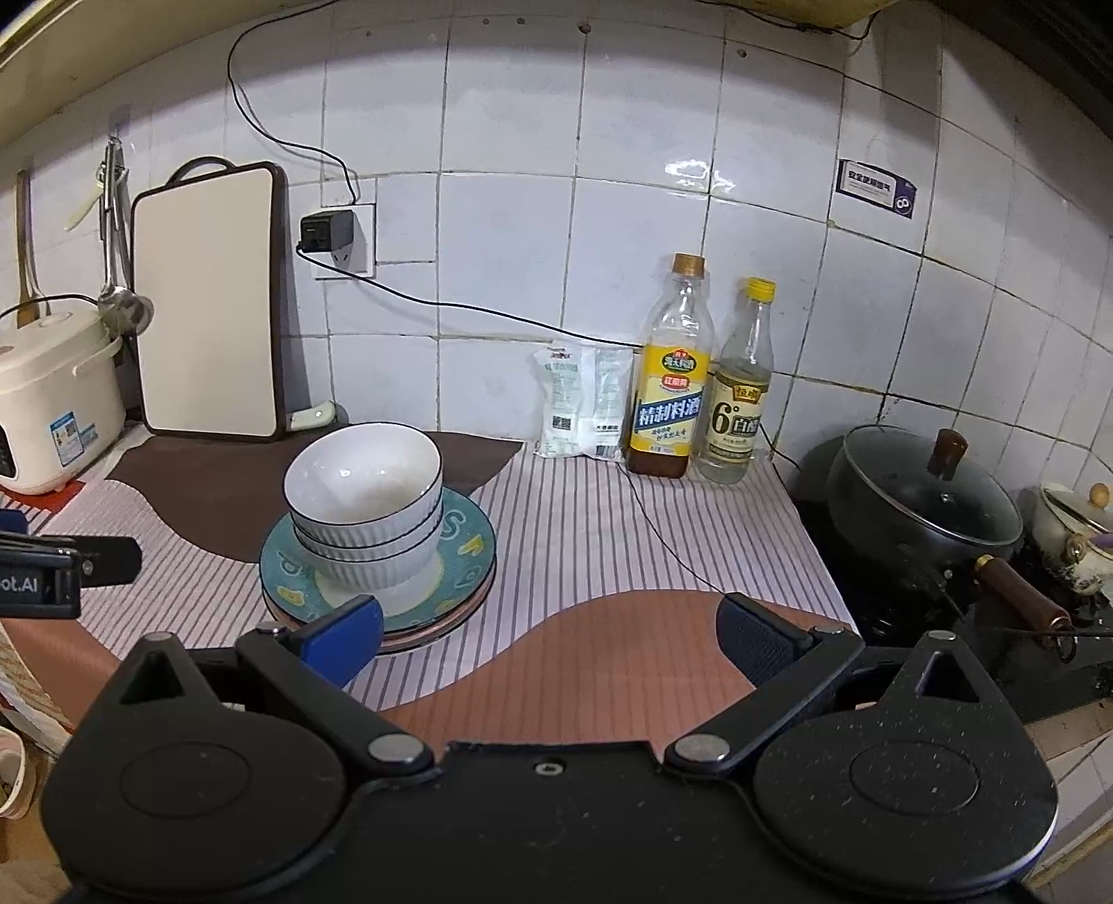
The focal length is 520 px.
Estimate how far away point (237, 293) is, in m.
0.55
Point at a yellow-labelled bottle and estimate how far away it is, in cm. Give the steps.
Location: (682, 334)
Edge pixels: (642, 359), (707, 373)
Apparent span = sqrt((707 - 642)^2 + (373 - 359)^2) = 66 px
Real span: about 7.5 cm
Depth = focal length * real span / apparent span = 520 * 7.5 / 66 = 59.1 cm
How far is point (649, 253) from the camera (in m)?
0.55
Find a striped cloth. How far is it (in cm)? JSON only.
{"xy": [574, 532], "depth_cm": 52.3}
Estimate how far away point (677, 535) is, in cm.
53.2
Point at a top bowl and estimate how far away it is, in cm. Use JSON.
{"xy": [365, 485], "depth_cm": 39.6}
